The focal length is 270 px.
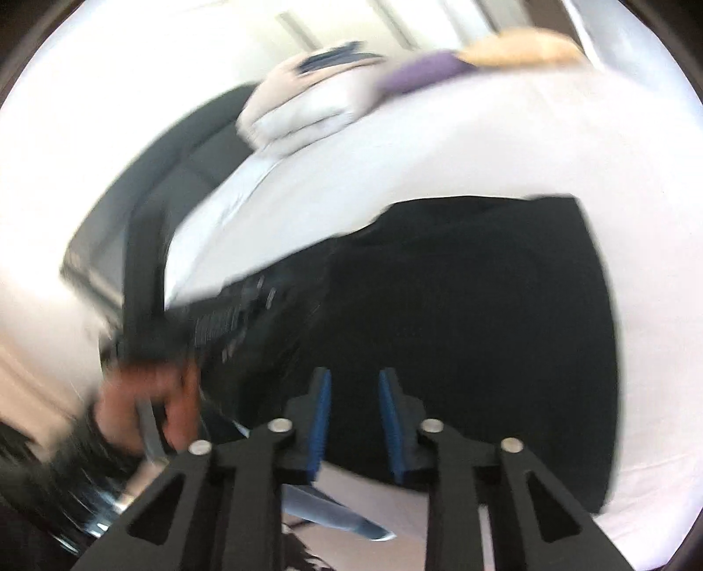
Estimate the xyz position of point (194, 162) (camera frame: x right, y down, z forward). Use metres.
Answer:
(-0.910, -0.809, 1.226)

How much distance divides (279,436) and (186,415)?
5.46 inches

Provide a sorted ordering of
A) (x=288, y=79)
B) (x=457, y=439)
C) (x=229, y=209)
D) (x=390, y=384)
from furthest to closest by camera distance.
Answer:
(x=229, y=209)
(x=288, y=79)
(x=390, y=384)
(x=457, y=439)

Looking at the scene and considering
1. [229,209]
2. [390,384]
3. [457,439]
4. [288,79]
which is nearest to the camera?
[457,439]

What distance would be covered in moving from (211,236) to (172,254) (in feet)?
0.751

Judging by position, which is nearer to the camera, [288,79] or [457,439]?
[457,439]

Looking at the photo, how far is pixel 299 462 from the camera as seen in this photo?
0.066m

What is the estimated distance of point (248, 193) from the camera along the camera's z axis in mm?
1100

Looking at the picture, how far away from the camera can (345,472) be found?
0.424 feet

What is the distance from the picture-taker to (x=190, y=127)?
1149mm

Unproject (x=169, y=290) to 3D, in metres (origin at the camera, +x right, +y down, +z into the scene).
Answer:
(-0.724, -0.045, 0.899)

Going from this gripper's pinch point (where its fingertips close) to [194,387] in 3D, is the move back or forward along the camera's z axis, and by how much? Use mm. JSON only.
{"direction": "forward", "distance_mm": 39}

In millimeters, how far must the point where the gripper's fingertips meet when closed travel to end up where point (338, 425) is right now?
44

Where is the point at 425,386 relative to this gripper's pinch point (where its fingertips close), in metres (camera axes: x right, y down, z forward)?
(0.040, 0.010, 0.011)

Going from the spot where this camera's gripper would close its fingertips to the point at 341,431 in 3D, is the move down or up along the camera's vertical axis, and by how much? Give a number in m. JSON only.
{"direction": "down", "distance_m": 0.040}

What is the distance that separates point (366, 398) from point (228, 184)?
1.388 meters

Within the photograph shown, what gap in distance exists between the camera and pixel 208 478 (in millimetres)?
54

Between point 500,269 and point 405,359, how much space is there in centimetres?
8.8

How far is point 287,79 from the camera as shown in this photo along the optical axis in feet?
2.489

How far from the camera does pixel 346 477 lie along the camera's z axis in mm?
128

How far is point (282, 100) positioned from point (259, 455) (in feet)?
3.928

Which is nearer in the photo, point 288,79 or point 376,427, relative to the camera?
point 376,427

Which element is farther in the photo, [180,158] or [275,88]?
[180,158]

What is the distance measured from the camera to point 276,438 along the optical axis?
73 mm

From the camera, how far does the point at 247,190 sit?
1.117m

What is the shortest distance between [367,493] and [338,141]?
0.908m

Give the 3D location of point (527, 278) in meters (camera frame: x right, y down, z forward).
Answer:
(0.113, -0.015, 0.145)
